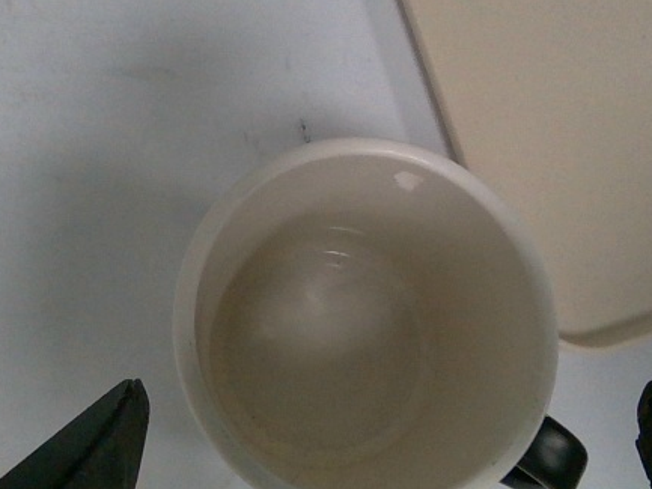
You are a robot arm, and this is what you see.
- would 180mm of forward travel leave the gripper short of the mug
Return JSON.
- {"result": false}
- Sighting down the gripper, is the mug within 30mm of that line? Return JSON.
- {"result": false}
